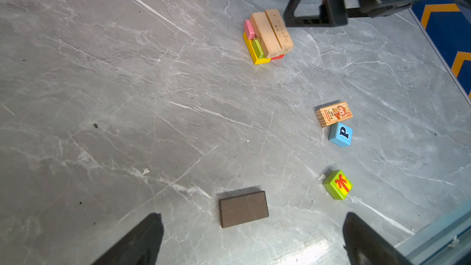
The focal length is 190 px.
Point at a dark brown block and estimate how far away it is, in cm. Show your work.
Pixel: (243, 208)
Edge pixels: (220, 214), (266, 204)
Size in pixels = √((266 - 220)² + (214 - 204)²) = 47 px
Physical size ≈ 5.9 cm
Distance from the camera = focal length · physical size / size in pixels = 190 · 5.9 / 47 = 23.9 cm
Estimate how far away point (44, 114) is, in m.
0.23
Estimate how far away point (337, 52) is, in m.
0.40
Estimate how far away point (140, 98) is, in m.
0.26
